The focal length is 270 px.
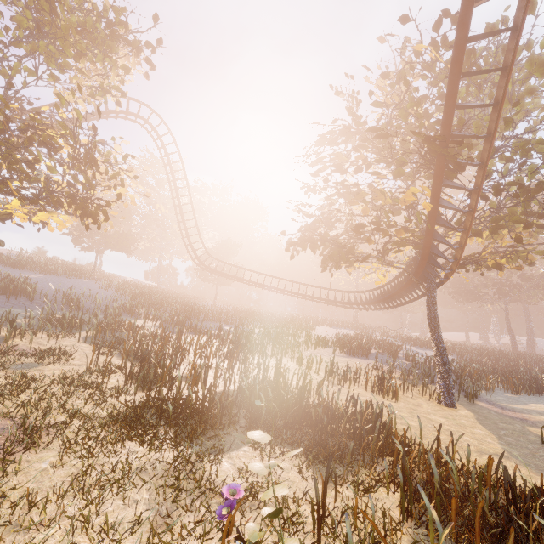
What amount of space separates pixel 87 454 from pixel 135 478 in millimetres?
1315

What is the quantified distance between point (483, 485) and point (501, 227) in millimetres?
10151

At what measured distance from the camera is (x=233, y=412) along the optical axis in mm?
8836

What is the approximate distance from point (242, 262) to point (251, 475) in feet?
232

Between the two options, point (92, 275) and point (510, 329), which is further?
point (510, 329)

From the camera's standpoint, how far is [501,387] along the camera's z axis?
70.1ft

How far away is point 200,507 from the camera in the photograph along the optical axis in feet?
17.7

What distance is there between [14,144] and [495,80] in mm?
20101

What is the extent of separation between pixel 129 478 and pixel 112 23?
639 inches

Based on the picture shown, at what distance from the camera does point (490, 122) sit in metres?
8.98

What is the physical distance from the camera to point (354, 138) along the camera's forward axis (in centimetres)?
2052

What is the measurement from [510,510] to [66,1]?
2103 cm

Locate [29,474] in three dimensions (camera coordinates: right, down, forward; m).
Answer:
(-4.67, 3.90, 5.23)

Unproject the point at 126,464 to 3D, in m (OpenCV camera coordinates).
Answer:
(-3.16, 4.17, 5.90)

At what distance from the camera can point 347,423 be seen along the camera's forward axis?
987 cm

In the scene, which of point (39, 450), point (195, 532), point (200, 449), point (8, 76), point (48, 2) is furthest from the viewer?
point (8, 76)

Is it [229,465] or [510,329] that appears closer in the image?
[229,465]

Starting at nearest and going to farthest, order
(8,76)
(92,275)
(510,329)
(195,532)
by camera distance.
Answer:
(195,532) → (8,76) → (92,275) → (510,329)

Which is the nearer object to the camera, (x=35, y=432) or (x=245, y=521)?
(x=245, y=521)

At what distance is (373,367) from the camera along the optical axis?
60.1ft

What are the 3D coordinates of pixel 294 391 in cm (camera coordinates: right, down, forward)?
(95, 505, 1150)

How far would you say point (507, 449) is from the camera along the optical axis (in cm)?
962

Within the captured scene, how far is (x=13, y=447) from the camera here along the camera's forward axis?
5555 millimetres
